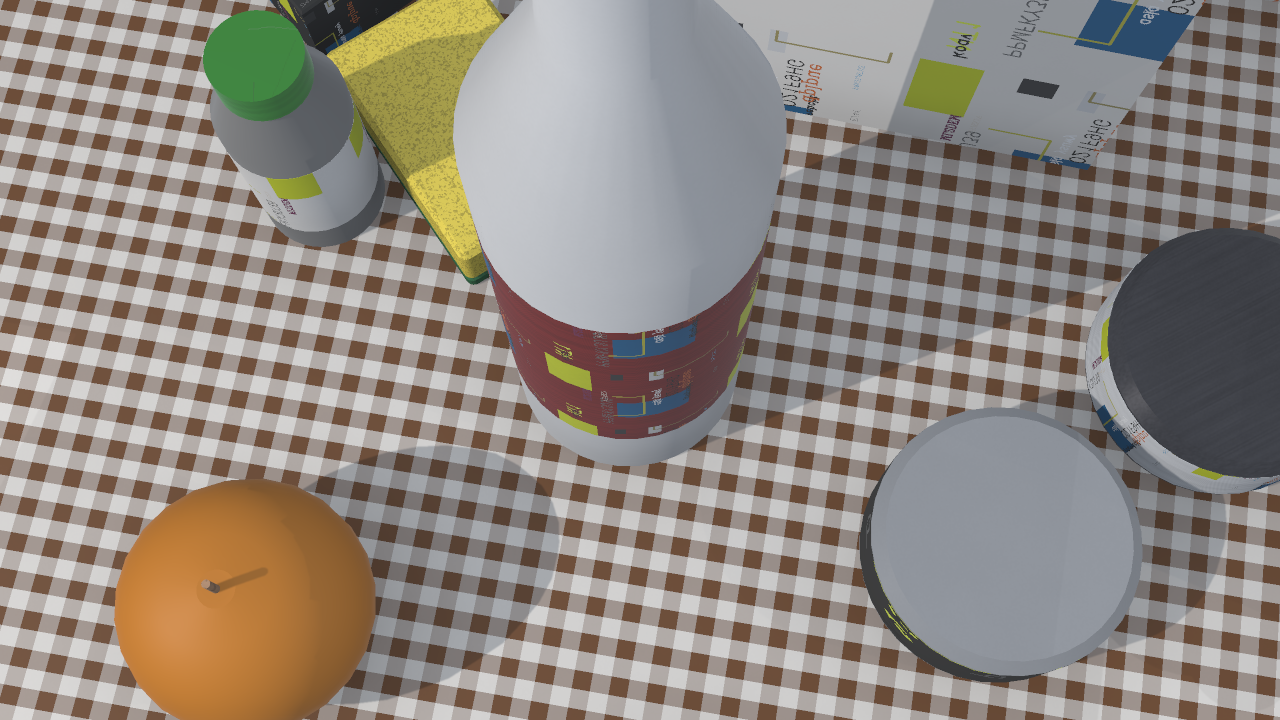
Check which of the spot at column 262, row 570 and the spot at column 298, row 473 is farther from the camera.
The spot at column 298, row 473.

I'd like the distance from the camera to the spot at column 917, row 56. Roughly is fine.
49cm.

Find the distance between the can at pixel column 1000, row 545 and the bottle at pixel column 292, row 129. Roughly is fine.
25cm.

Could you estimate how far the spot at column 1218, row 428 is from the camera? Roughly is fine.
47cm.

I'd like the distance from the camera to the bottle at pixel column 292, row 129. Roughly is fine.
45cm.

